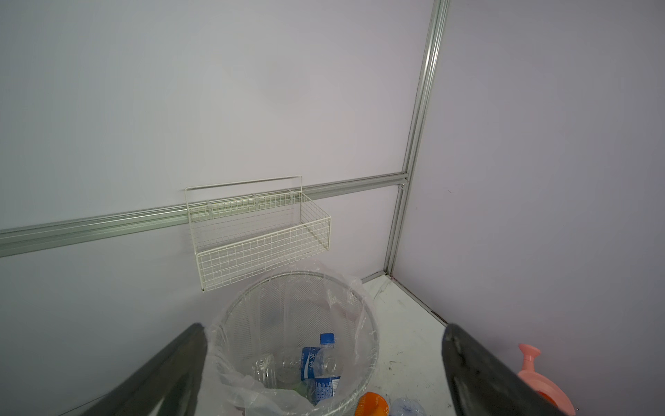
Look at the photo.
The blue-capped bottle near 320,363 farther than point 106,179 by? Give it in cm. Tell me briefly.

The front-to-back separation from point 106,179 back to the blue-capped bottle near 320,363 is 7.9 centimetres.

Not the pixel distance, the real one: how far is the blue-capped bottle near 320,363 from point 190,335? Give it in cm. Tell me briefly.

The distance separating the blue-capped bottle near 320,363 and point 190,335 is roughly 48.3 centimetres.

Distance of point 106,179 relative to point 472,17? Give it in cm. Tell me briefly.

The estimated distance from point 106,179 to point 472,17 is 90.2 centimetres.

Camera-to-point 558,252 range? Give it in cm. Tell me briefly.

The estimated depth of point 558,252 from the camera is 55.0 centimetres.

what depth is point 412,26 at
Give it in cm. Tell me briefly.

The estimated depth of point 412,26 from the camera is 64.5 centimetres.

